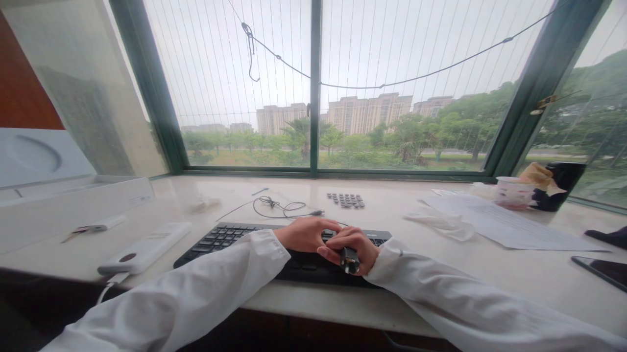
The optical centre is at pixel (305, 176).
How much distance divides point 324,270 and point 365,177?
28.90 inches

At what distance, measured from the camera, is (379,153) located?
5539 mm

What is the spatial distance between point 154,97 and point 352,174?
125.6 centimetres

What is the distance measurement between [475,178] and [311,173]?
899 millimetres

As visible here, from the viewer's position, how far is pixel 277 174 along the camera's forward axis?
97.5 cm

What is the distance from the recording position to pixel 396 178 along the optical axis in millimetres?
866

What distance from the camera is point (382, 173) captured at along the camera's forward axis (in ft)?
2.885

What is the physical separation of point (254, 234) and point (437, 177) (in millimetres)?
1022

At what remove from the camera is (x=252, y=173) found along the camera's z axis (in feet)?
3.429

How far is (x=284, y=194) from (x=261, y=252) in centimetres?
41.8

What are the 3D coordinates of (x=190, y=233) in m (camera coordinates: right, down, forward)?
(-0.291, 0.193, 0.384)

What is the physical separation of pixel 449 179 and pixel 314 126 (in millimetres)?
841

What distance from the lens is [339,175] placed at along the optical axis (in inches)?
35.53

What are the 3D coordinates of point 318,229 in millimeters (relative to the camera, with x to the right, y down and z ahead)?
(26, 145, 303)

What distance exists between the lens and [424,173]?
2.816 feet

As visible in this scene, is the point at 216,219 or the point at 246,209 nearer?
the point at 216,219

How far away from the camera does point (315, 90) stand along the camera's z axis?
28.36 inches

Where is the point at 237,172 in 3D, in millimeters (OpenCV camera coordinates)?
(-476, -26, 1056)

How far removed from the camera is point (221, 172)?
1.076 m
